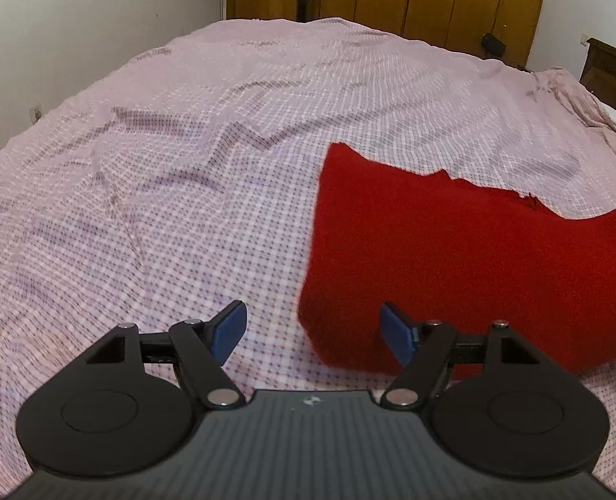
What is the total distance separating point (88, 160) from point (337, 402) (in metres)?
0.428

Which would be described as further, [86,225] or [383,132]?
[383,132]

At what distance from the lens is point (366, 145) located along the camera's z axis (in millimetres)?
369

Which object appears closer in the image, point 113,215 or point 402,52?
point 113,215

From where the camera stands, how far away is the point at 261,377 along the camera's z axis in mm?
180

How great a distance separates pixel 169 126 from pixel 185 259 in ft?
0.730

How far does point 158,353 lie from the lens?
88 millimetres

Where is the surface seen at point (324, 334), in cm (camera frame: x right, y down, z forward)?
(1.0, 4.9, 17.2)

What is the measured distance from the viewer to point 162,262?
0.753 ft

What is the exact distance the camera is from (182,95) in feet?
1.425

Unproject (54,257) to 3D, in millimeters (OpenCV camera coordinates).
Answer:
(-250, 10, 222)

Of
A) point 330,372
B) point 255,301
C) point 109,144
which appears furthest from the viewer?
point 109,144

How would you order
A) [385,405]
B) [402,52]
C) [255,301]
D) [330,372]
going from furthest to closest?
1. [402,52]
2. [255,301]
3. [330,372]
4. [385,405]

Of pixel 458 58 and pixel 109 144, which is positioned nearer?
pixel 109 144

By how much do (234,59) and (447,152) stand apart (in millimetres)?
524

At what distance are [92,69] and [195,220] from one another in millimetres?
1948

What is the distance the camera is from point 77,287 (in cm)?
20.7

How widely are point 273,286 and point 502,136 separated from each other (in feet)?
1.529

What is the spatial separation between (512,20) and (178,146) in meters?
2.864

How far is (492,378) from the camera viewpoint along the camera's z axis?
0.200 feet

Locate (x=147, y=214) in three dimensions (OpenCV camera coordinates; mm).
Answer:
(-156, -34, 265)

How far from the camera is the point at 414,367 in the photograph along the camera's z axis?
7.3cm

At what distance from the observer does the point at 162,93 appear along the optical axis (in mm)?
453
